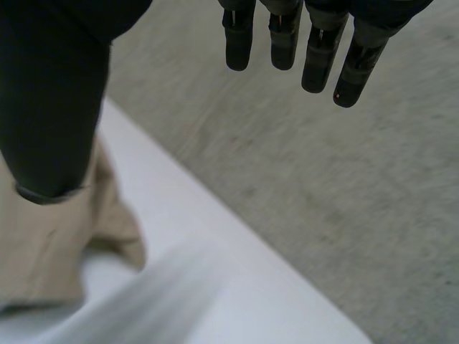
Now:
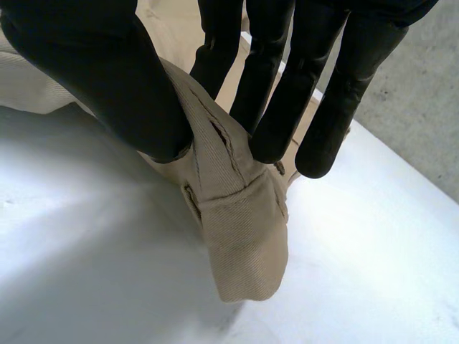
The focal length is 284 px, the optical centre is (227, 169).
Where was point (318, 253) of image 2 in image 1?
out of view
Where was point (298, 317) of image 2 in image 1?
out of view
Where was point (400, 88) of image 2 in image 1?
[261, 188]
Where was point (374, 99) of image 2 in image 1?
[243, 195]
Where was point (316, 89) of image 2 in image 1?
[199, 184]
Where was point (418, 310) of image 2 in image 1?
out of view
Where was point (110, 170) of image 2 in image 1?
out of view
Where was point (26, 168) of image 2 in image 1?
out of view
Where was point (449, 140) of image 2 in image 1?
[297, 231]
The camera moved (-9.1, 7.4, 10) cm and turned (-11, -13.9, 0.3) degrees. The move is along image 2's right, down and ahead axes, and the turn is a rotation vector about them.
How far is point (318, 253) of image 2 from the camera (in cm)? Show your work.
In image 1: out of view, so can't triangulate
Estimated depth ≈ 22.3 cm
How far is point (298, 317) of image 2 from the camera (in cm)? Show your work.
In image 1: out of view, so can't triangulate
Estimated depth ≈ 17.2 cm
